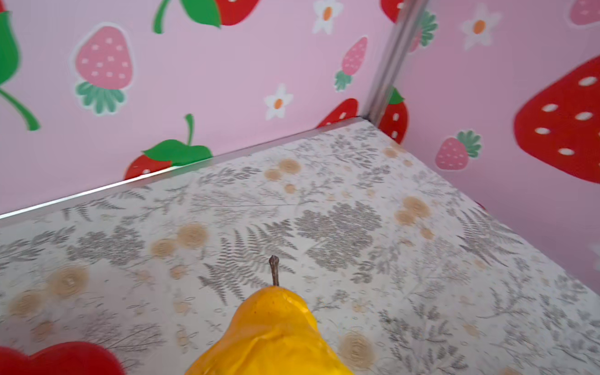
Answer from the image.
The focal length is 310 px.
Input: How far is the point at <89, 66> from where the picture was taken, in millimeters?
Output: 340 millimeters
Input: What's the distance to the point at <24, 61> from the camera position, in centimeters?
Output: 29.9 centimeters
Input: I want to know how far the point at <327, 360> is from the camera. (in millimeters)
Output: 78 millimeters
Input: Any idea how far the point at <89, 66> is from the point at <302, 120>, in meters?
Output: 0.373 meters
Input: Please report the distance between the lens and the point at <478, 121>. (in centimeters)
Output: 59.4 centimeters
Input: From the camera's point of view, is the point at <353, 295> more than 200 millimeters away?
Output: Yes
